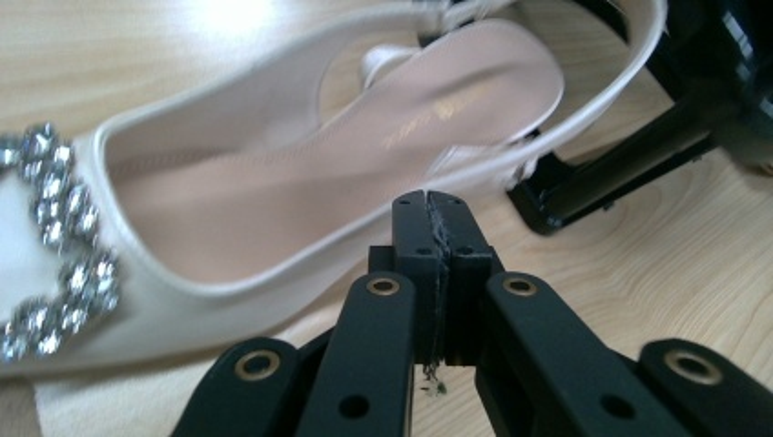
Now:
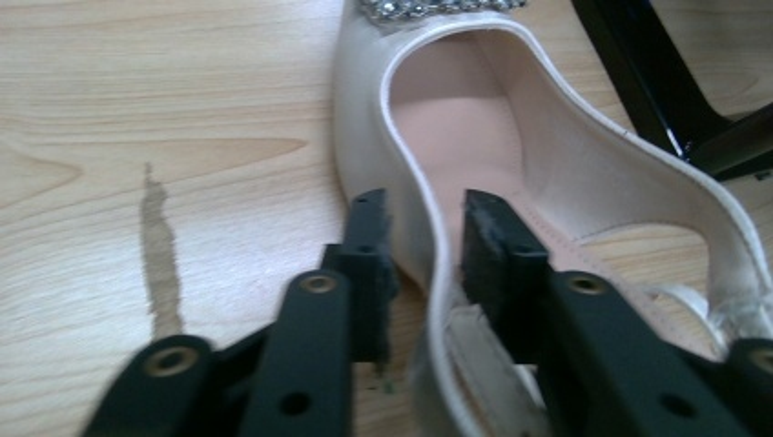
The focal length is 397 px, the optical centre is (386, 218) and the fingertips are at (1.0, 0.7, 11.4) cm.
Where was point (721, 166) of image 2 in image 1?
[572, 209]
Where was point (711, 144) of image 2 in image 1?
[560, 189]
